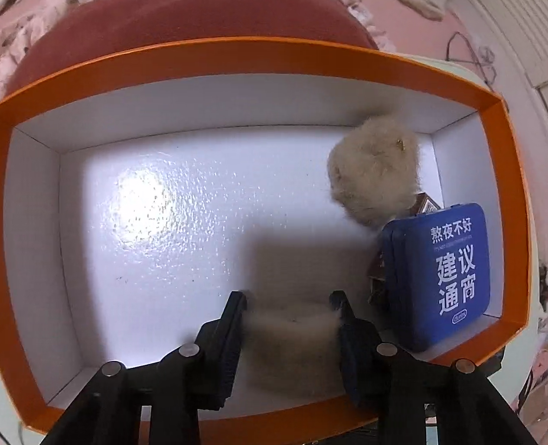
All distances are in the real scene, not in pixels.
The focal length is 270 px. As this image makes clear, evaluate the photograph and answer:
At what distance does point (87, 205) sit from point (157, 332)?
7.7 cm

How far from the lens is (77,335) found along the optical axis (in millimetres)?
112

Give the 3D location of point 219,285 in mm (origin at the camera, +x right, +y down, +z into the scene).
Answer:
(-27, 31, 128)

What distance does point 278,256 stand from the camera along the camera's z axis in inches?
5.26

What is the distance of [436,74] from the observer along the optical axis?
0.089 metres

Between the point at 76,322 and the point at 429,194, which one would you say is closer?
the point at 76,322

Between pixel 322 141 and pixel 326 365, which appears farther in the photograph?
pixel 322 141

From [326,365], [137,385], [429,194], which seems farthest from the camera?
[429,194]

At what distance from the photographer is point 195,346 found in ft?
0.258

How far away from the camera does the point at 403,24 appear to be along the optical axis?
0.284 meters

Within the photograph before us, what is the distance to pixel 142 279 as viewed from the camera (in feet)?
0.400

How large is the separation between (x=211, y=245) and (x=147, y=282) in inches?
1.54

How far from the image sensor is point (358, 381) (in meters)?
0.068

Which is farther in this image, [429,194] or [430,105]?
[429,194]

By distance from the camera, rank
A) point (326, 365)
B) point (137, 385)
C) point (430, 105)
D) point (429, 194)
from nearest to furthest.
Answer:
point (137, 385) < point (326, 365) < point (430, 105) < point (429, 194)

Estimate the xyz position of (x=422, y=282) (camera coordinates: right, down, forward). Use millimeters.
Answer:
(67, 27, 106)

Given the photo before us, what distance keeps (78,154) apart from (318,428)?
0.175 metres

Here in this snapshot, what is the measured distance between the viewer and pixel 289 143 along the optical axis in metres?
0.137

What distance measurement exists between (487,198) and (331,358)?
0.125 m

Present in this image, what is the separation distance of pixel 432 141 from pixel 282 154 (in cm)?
10.9

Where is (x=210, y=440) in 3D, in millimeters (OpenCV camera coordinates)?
(-24, 79, 71)

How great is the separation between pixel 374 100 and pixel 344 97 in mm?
17

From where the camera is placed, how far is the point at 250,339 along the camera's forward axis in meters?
0.106
